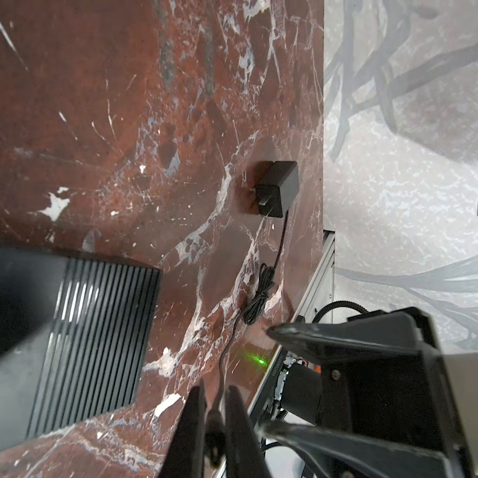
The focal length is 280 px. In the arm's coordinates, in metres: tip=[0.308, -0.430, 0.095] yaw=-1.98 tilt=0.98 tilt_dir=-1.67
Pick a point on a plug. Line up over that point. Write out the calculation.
Plug: at (275, 190)
Spot straight below the gripper: (112, 349)
Error right in the image: about 0.183 m
Error up in the image: about 0.062 m
Image right, in the arm's axes = (cos(yaw), sin(yaw)) = (cos(-1.98), sin(-1.98)) = (-0.398, -0.917)
Image up, in the arm's axes = (-sin(yaw), cos(yaw)) = (0.917, -0.398)
Move = error right * image right + error up * image up = 0.183 * (-0.398, -0.917) + 0.062 * (0.917, -0.398) = (-0.016, -0.192) m
Target = tip + move = (0.308, -0.430) + (-0.016, -0.192) = (0.292, -0.622) m
Distance to move = sqrt((-0.016)^2 + (-0.192)^2) = 0.193 m
Lined up before moving (within 0.02 m)? 0.193 >= 0.02, so no
